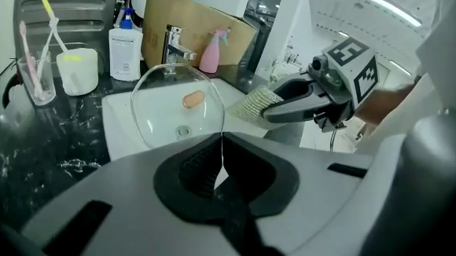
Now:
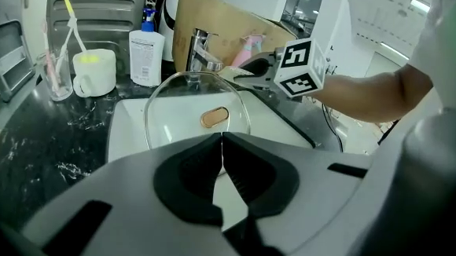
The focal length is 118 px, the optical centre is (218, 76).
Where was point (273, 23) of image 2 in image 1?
[236, 18]
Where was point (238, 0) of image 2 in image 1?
out of view
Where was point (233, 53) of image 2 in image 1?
[202, 45]
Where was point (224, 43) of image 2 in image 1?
[194, 37]
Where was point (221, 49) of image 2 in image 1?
[191, 42]
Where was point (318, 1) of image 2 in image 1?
out of view
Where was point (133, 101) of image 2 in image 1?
[117, 96]
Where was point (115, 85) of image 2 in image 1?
[98, 83]
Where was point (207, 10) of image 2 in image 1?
[178, 8]
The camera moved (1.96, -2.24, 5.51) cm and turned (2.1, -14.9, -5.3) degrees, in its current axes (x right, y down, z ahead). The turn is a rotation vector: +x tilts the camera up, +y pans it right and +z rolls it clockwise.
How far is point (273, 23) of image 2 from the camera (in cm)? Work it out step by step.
Same point in image 1: (236, 18)
Lens distortion: too large to triangulate
Estimated depth ≈ 46.4 cm
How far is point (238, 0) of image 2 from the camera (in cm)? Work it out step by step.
Same point in image 1: out of view, so can't triangulate
Estimated depth ≈ 107.3 cm
